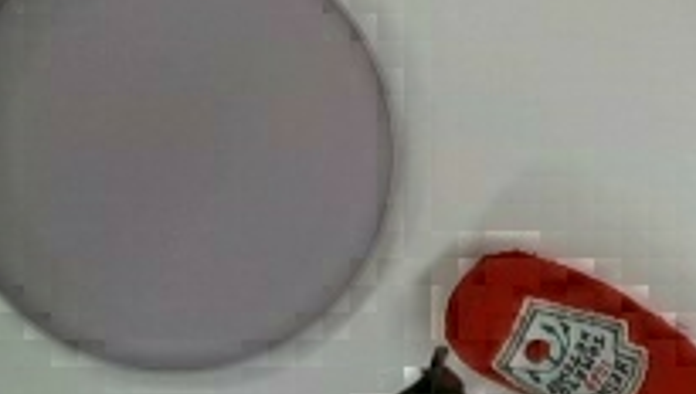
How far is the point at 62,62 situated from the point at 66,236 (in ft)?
0.30

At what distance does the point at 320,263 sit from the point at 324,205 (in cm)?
3.1

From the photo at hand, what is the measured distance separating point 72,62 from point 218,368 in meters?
0.18

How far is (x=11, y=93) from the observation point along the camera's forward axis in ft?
1.83

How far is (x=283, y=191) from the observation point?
1.876 ft

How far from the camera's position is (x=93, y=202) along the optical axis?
569 mm

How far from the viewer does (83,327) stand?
1.844 feet

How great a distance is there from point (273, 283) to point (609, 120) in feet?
0.68

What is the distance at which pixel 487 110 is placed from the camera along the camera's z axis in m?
0.58

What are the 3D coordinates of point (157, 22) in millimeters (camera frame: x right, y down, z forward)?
(-101, -93, 566)

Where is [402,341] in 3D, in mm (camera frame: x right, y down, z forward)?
(30, 80, 577)

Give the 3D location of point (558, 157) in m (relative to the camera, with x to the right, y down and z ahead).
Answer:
(0.117, -0.022, 0.578)

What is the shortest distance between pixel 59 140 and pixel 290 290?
14.5 cm

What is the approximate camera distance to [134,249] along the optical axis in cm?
56.9

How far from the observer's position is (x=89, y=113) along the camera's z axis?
568 mm

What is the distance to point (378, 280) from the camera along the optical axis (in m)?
0.58

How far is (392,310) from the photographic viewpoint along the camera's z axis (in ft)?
1.89

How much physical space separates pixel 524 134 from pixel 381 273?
0.11 m
